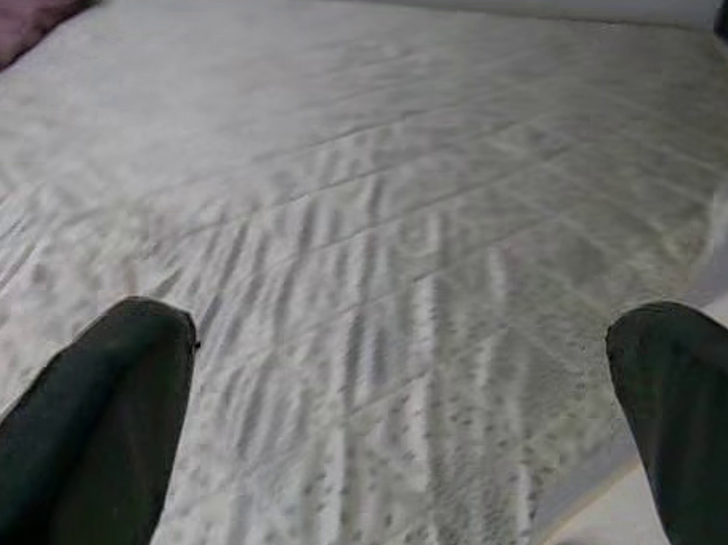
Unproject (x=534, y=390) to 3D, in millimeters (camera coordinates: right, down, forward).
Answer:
(144, 100, 550)

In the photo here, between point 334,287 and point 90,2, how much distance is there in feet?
2.929

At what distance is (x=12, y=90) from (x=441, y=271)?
2.243 feet

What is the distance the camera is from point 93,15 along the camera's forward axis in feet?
3.776

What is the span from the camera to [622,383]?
0.333 feet

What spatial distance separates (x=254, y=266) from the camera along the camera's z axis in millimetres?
652

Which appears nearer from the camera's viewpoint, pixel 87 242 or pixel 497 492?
pixel 497 492

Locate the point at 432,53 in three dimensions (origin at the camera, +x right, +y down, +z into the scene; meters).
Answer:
(0.114, -0.367, 1.102)

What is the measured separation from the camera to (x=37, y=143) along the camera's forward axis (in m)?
0.815

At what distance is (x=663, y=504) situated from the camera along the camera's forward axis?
0.296 ft

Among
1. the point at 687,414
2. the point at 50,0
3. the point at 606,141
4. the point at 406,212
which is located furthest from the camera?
the point at 50,0

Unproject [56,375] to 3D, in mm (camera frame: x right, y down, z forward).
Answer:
(-34, 11, 71)

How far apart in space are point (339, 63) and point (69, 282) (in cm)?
60.4

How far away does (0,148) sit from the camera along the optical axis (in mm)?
804

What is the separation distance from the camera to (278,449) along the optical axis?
48.7 cm

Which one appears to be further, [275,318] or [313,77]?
[313,77]

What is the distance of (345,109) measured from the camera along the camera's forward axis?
3.039ft

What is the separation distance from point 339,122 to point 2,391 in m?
0.549

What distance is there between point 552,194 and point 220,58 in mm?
573

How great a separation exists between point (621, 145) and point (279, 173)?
467mm

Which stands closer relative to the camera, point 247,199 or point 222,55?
point 247,199

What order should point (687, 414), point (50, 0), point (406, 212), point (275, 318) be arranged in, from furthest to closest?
1. point (50, 0)
2. point (406, 212)
3. point (275, 318)
4. point (687, 414)

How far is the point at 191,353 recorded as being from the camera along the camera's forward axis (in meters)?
0.103
